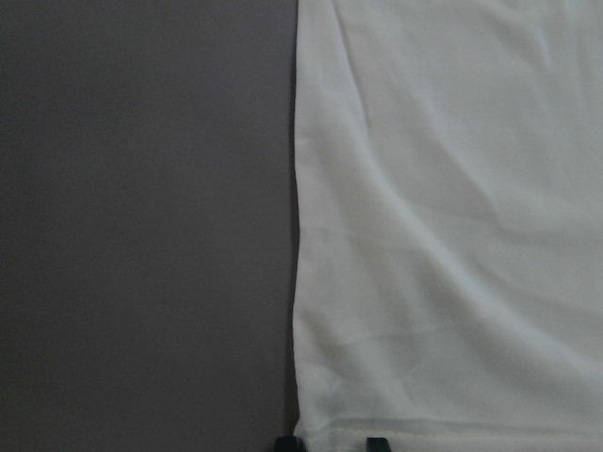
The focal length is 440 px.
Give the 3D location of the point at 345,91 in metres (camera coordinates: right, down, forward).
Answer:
(0.016, -0.050, 0.159)

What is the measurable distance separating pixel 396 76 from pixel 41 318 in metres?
0.150

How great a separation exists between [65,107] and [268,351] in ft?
0.358

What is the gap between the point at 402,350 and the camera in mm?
160

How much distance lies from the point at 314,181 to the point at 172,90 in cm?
5.9

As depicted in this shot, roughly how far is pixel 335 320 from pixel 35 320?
10.2 cm

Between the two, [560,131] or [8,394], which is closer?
[8,394]

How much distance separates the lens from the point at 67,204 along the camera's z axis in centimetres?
14.8

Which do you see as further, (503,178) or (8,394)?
(503,178)

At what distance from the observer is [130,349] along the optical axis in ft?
0.491

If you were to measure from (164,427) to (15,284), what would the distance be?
0.069 meters

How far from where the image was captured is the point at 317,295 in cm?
15.7

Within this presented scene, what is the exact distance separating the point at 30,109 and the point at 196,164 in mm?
57

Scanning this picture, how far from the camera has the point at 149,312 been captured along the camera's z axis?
5.93 inches

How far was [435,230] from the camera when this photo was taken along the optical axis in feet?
0.535

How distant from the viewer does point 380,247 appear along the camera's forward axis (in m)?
0.160

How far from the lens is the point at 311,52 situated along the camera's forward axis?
0.514 feet

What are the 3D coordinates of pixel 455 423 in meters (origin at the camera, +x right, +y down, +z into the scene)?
(0.057, 0.072, 0.162)

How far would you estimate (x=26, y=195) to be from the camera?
0.146 m

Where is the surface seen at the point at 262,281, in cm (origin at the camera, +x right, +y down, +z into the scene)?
(-1.4, 1.9, 15.6)
